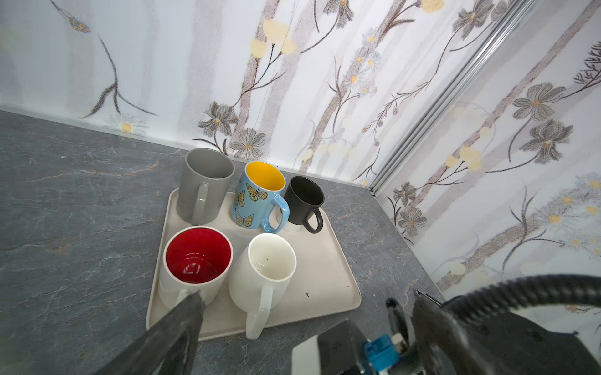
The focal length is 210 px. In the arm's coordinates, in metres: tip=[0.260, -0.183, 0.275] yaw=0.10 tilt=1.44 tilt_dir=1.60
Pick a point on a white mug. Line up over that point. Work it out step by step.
White mug: at (197, 258)
Spot straight below the gripper: below the image
Error right in the image ≈ -0.061 m
Error up in the image ≈ 0.160 m
Image right, in the arm's axes = (cos(yaw), sin(yaw)) = (cos(0.10), sin(0.10)) = (0.995, 0.100)
Image up, in the arm's axes = (-sin(yaw), cos(yaw)) = (-0.100, 0.995)
Move = error right · image right + error up · image up = -0.061 · (0.995, 0.100) + 0.160 · (-0.100, 0.995) = (-0.077, 0.153) m
New position = tip + move = (0.260, -0.183) + (-0.077, 0.153) = (0.183, -0.030) m
Length of the move = √((-0.077)² + 0.153²) = 0.171 m
Lined up before the move (within 0.02 m)? 0.171 ≥ 0.02, so no
